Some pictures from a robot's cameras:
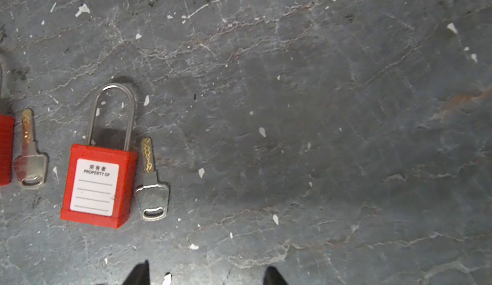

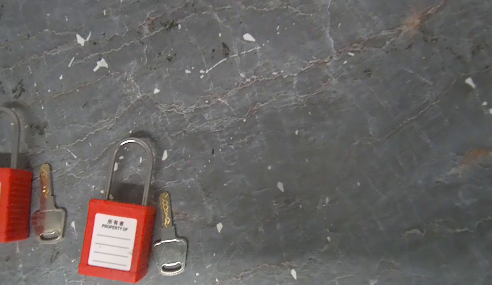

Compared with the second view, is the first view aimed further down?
yes

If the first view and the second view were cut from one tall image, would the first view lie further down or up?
down

